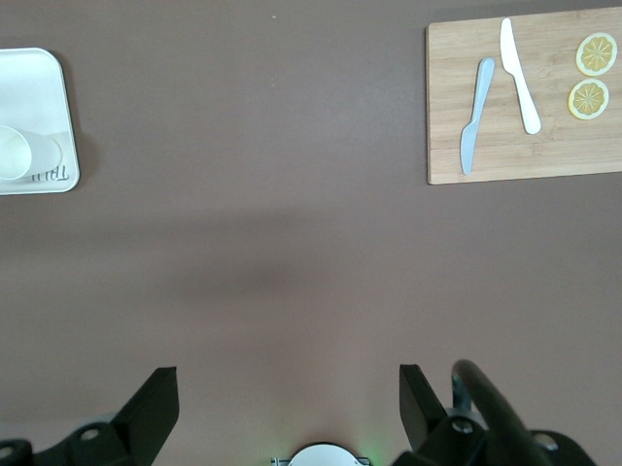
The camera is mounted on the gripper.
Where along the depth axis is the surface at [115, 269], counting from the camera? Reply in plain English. It's 64.8 centimetres away.
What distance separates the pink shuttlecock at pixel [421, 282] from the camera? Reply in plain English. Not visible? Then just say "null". null
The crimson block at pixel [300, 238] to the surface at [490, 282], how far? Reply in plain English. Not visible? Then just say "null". null
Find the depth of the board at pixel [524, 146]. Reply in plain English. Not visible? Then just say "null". The camera is 58.7 centimetres from the board at pixel [524, 146].
